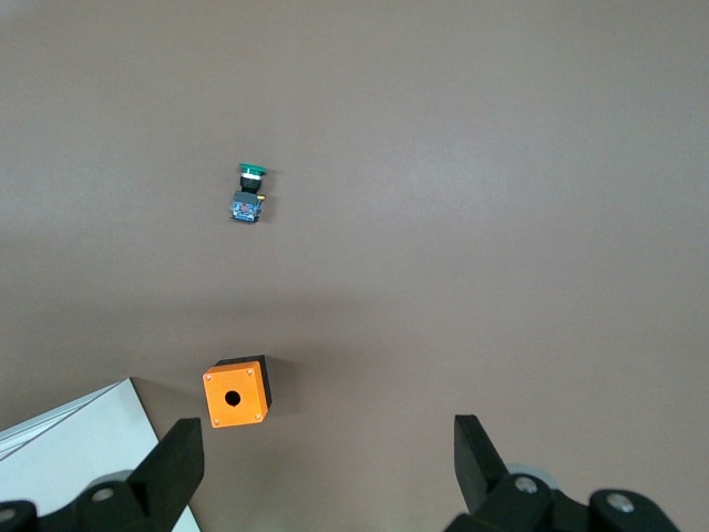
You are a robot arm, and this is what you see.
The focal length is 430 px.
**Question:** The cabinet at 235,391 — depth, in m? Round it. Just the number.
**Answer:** 0.59

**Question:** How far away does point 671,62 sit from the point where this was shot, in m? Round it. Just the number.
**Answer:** 0.59

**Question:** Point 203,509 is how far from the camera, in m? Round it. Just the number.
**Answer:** 0.68

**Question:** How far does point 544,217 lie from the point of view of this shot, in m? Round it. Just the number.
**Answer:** 0.61

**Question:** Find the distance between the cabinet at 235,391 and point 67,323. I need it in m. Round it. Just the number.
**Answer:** 0.30

